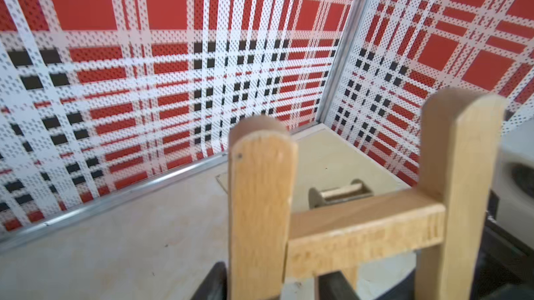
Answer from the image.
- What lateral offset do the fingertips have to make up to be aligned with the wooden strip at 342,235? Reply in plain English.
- The lateral move that lines the hand up with the wooden strip at 342,235 is 2.3 cm to the right.
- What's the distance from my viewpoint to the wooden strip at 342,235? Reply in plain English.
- The range from the camera to the wooden strip at 342,235 is 7.2 cm.
